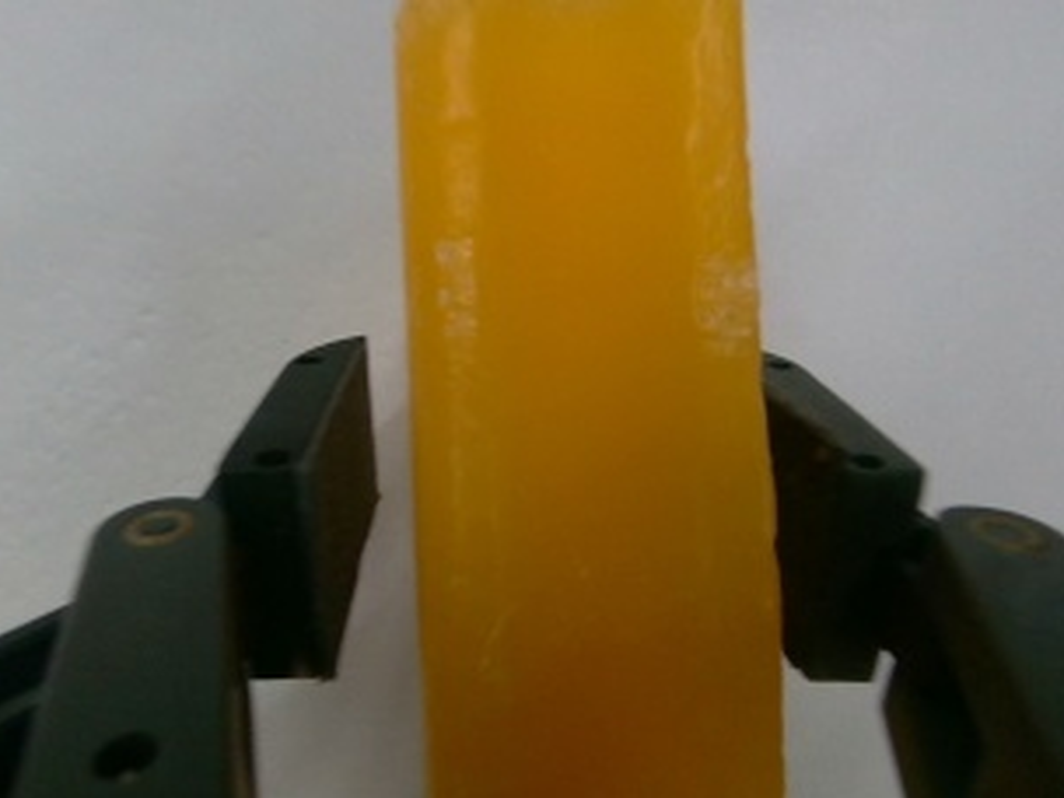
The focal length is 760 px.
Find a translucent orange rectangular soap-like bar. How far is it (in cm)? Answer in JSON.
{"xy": [596, 509], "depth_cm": 7.3}
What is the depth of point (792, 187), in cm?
12.9
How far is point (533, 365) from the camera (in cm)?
7.2
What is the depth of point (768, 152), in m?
0.129
